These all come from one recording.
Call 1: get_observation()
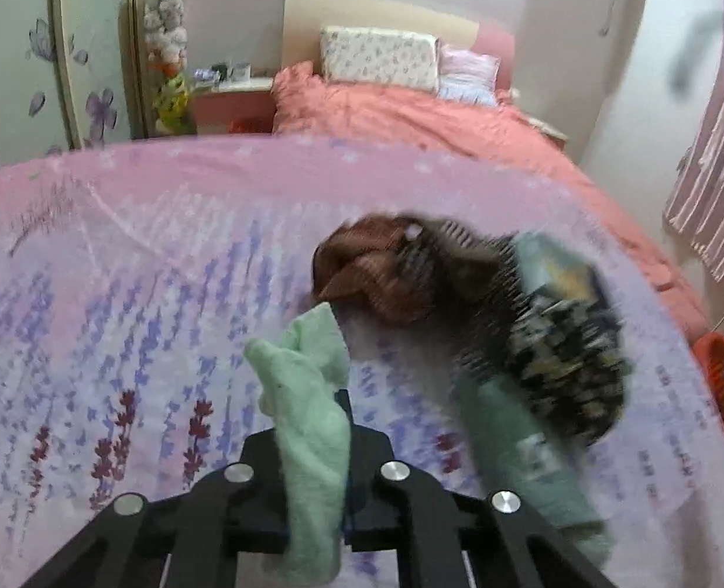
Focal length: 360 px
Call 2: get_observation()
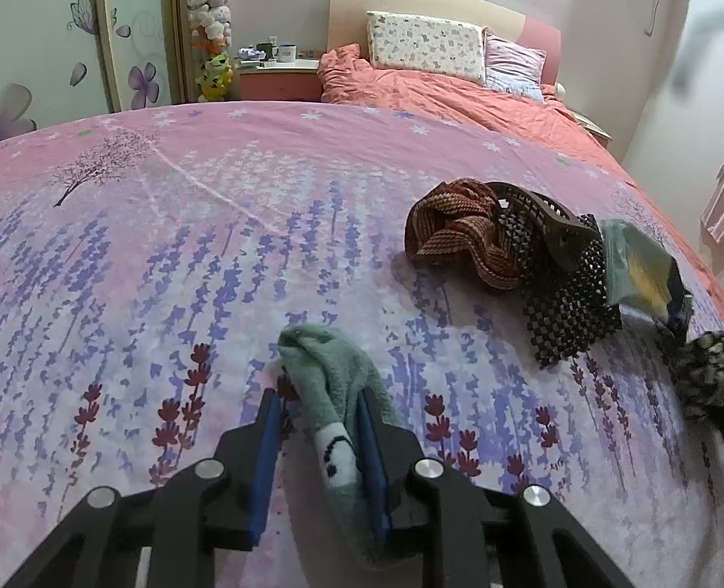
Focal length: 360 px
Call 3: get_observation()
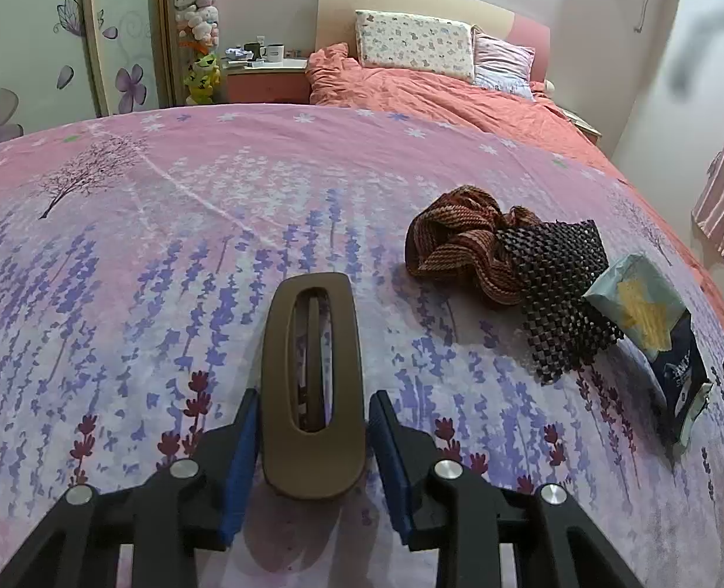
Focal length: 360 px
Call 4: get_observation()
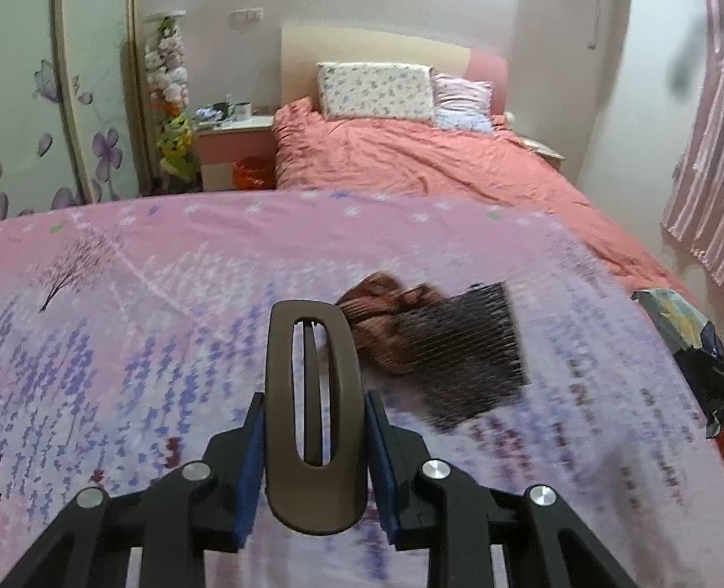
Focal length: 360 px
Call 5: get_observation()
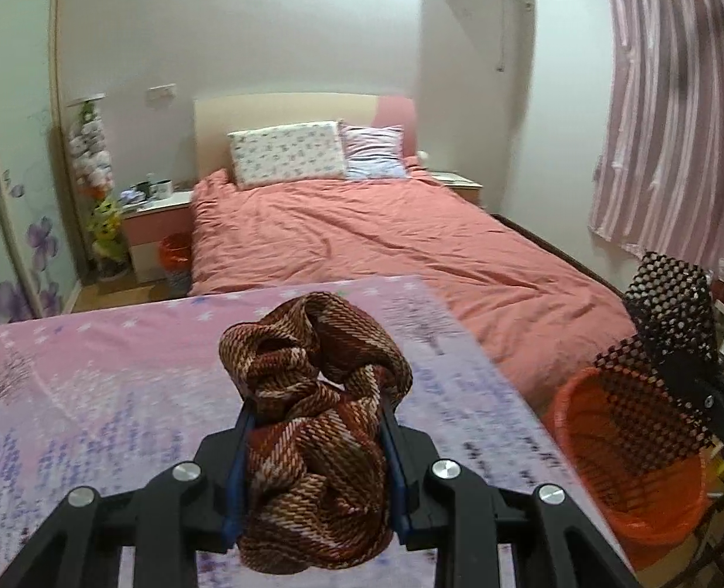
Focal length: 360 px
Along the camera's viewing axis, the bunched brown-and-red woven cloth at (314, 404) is 10 cm out.
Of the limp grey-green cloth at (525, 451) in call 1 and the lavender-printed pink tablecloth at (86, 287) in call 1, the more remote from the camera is the lavender-printed pink tablecloth.
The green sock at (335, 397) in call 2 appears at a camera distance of 12 cm.
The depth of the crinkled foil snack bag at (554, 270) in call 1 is 19 cm.
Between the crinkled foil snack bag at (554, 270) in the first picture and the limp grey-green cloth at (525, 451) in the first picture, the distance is 11 cm.
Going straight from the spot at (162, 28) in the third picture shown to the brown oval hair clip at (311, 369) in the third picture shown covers 218 cm.
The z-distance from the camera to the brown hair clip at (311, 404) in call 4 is 12 cm.
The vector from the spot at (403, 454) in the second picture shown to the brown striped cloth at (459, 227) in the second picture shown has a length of 12 cm.
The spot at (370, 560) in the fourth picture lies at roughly 14 cm from the camera.
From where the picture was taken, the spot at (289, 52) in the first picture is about 163 cm away.
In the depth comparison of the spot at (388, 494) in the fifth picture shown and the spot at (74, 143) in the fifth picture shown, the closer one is the spot at (388, 494) in the fifth picture shown.
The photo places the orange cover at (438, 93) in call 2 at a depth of 137 cm.
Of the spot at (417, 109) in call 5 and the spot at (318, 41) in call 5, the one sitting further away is the spot at (417, 109) in call 5.
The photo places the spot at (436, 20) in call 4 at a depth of 172 cm.
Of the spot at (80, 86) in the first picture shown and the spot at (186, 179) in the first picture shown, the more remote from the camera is the spot at (80, 86) in the first picture shown.
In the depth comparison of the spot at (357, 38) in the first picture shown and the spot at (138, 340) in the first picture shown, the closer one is the spot at (138, 340) in the first picture shown.
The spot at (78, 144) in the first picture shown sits 105 cm from the camera.
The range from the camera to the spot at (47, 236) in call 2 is 17 cm.
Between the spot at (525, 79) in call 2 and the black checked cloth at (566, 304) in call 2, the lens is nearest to the black checked cloth at (566, 304) in call 2.
